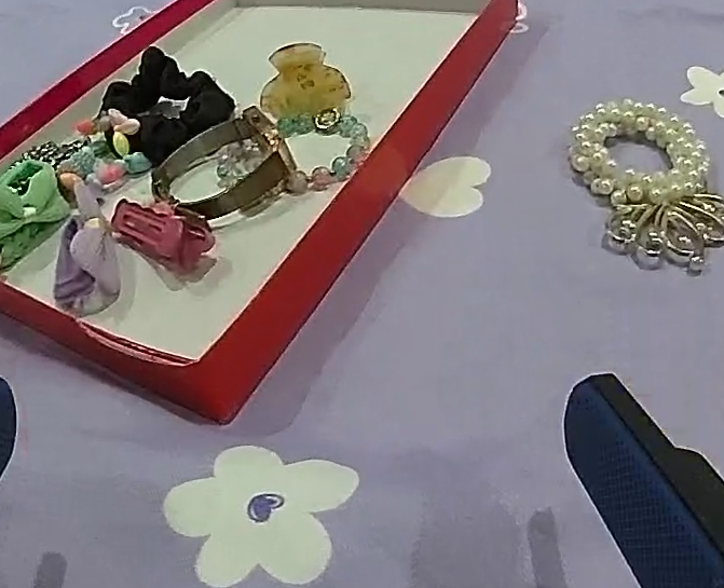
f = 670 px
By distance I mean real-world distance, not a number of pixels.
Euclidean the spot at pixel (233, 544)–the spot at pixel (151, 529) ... 0.021 m.
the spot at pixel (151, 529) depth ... 0.147 m.
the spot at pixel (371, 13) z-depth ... 0.385 m.
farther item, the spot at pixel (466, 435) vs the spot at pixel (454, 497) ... The spot at pixel (466, 435).
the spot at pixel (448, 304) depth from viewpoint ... 0.212 m.
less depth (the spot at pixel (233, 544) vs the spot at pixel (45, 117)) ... The spot at pixel (233, 544).
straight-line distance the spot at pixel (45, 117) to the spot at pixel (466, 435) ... 0.289 m.
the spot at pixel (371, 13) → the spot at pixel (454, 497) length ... 0.322 m.
